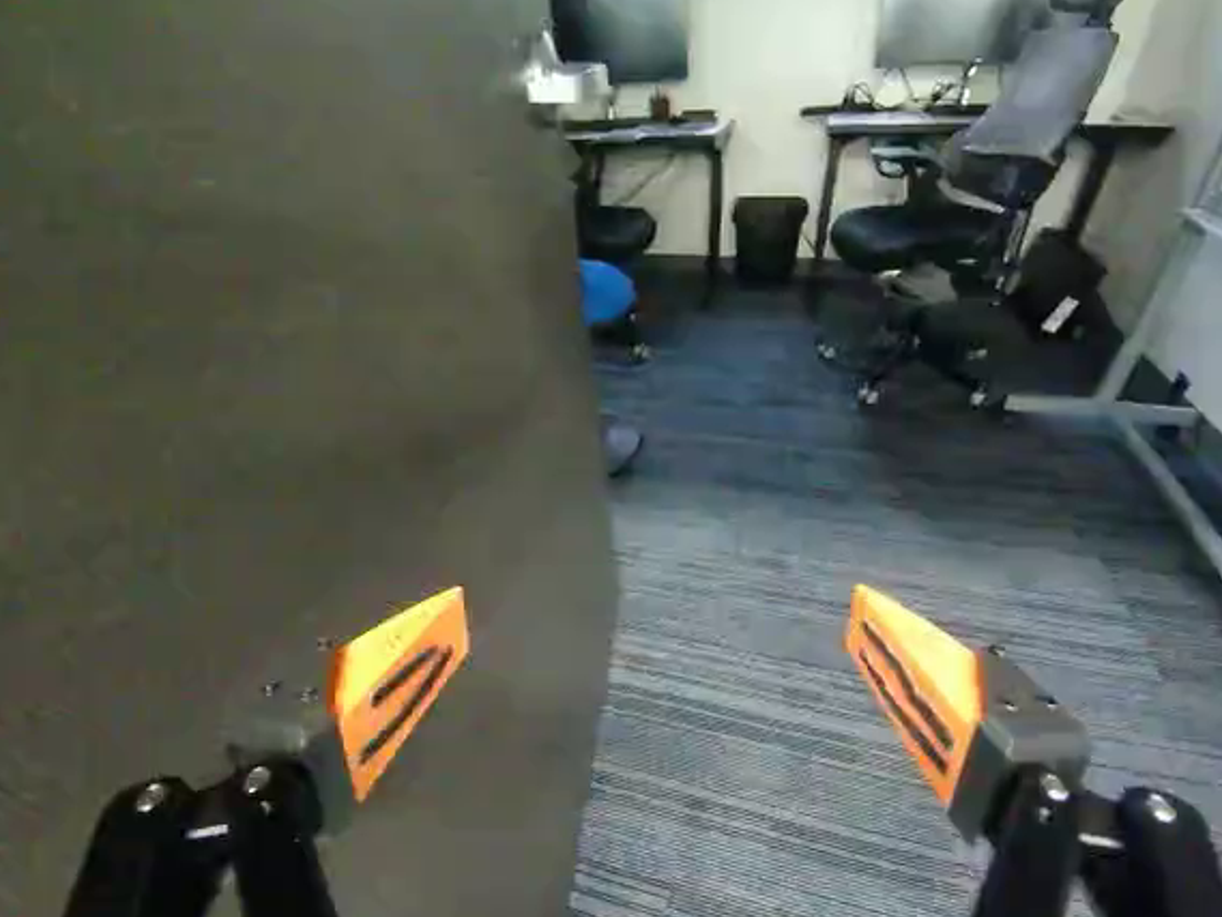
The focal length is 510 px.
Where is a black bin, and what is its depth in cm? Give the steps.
Pixel: (769, 237)
Edges: (735, 240), (797, 240)
Apparent span = 797 − 735 = 62 px
Real span ≈ 32.0 cm
Depth = focal length × real span ÷ apparent span = 510 × 32.0 ÷ 62 = 263.2 cm
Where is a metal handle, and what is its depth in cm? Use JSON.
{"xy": [565, 84], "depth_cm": 53.1}
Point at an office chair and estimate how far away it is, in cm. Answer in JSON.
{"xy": [971, 185], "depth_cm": 162.3}
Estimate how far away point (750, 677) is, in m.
1.074
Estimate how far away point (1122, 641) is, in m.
1.081
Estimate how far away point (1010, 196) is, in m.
1.390
